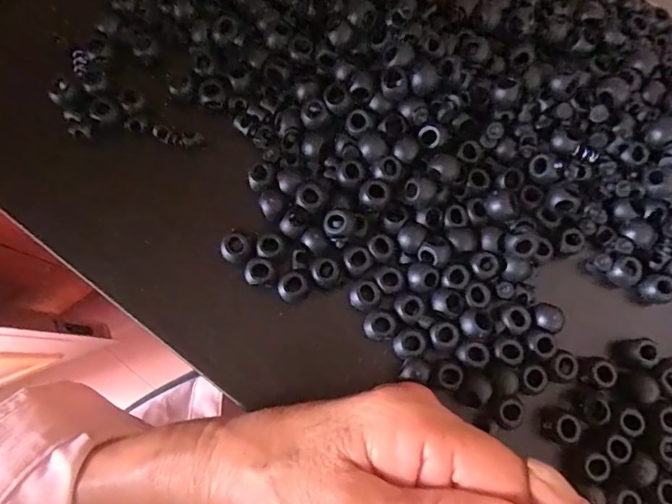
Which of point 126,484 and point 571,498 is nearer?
point 571,498

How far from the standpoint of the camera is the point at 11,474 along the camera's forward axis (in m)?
0.182

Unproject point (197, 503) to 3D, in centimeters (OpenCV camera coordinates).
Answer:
(-5.0, 9.1, 16.8)

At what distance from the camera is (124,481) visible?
175mm

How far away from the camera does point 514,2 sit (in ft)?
0.821

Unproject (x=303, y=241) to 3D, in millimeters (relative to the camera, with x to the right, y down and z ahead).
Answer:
(-16, -5, 225)

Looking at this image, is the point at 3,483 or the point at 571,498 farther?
the point at 3,483

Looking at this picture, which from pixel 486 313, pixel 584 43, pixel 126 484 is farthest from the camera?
pixel 584 43

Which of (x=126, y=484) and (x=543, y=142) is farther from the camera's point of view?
(x=543, y=142)

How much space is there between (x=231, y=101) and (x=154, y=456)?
6.80 inches

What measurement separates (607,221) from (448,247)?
0.286ft

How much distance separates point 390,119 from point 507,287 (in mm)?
100

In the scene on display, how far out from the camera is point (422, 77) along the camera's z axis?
220mm

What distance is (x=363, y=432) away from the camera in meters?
0.150

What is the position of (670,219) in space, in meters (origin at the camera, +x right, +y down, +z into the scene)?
(0.171, -0.017, 0.237)

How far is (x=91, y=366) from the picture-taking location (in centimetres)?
94.4

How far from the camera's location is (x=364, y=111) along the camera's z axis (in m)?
0.230

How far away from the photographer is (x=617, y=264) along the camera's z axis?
0.231m

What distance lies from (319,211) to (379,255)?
3.6 centimetres

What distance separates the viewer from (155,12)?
25.2 centimetres

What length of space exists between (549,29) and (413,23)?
7.8 centimetres

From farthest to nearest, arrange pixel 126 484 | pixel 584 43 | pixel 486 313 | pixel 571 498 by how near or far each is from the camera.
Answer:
1. pixel 584 43
2. pixel 486 313
3. pixel 126 484
4. pixel 571 498

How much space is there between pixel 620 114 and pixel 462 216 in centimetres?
9.7
